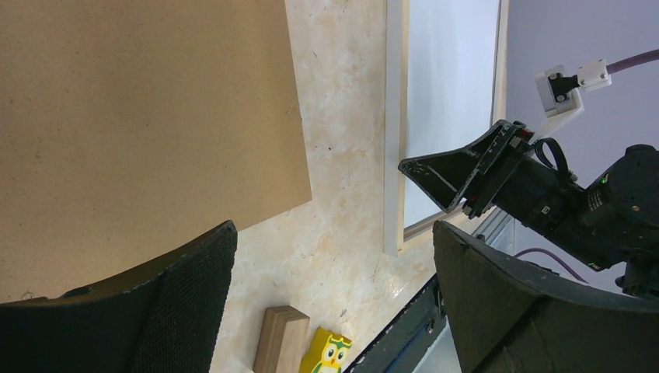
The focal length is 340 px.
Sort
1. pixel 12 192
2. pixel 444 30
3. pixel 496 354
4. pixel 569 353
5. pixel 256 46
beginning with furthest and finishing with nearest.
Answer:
1. pixel 444 30
2. pixel 256 46
3. pixel 12 192
4. pixel 496 354
5. pixel 569 353

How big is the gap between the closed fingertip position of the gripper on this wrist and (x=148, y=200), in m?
0.140

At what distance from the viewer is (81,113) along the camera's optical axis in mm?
186

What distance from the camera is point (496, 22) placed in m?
0.600

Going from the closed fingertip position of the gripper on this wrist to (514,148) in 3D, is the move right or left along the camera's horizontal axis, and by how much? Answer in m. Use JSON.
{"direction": "right", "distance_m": 0.157}

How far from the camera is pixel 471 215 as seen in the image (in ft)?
1.068

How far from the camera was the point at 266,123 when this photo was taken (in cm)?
27.6

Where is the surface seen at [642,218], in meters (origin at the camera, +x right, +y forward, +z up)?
(0.203, 0.219, -0.021)

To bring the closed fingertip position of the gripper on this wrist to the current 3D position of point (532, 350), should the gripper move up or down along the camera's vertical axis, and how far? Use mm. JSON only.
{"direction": "down", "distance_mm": 18}

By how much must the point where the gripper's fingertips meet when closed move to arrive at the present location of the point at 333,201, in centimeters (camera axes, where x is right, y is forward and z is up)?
(-0.1, 20.2, 0.4)

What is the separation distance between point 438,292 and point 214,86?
47.0 cm

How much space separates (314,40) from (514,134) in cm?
19.8

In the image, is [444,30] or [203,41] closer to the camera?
[203,41]

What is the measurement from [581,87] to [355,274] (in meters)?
0.284

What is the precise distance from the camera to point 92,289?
7.6cm

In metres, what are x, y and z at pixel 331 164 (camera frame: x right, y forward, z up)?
(-0.004, 0.343, 0.023)

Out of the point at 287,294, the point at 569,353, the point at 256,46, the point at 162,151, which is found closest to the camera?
the point at 569,353

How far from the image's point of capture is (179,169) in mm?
230

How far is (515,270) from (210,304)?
97 mm

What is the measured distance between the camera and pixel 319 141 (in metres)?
0.325

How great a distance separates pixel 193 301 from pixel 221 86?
0.183 m

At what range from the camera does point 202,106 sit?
235 mm

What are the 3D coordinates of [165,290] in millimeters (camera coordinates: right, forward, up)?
(-43, 85, -26)

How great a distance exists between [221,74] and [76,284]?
0.532 ft

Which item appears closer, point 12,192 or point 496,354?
point 496,354

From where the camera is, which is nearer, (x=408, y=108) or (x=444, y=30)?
(x=408, y=108)

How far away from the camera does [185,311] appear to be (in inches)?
3.80
